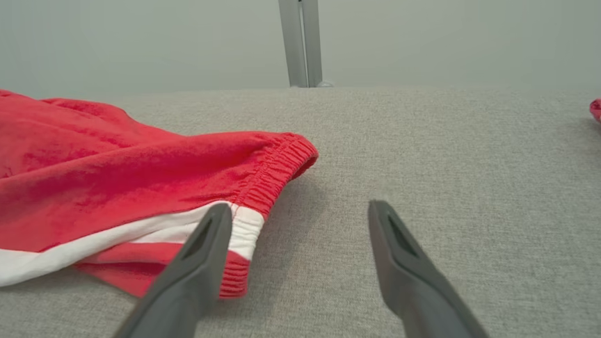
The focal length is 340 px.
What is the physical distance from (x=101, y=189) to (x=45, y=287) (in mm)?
69

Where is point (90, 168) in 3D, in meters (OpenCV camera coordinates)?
(-0.127, 0.000, 0.205)

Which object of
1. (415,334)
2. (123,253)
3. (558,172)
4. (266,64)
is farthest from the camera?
(266,64)

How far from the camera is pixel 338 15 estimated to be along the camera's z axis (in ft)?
2.191

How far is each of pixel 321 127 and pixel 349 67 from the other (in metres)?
0.446

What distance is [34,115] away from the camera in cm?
23.0

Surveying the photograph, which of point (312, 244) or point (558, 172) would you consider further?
point (558, 172)

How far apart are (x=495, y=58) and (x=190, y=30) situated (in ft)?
1.976

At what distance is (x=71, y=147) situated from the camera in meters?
0.225

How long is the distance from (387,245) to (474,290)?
0.116 meters

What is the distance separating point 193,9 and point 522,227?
0.707 meters

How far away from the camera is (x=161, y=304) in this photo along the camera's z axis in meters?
0.070

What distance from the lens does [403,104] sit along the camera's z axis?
35.0 centimetres

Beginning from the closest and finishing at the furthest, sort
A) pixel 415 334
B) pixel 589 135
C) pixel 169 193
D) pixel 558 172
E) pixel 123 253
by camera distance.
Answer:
1. pixel 415 334
2. pixel 123 253
3. pixel 169 193
4. pixel 558 172
5. pixel 589 135

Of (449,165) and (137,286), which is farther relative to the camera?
(449,165)

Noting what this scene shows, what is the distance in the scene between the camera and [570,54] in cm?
62.6

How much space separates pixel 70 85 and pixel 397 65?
80.2 cm

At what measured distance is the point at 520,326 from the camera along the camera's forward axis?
0.158 m

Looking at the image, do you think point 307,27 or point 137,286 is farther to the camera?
point 307,27

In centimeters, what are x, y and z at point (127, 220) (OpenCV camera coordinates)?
(-9.2, 2.7, 17.9)

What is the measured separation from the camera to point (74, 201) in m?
0.211

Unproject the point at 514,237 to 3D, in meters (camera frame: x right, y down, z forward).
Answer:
(0.122, 0.039, 0.197)

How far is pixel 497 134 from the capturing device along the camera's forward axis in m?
0.284
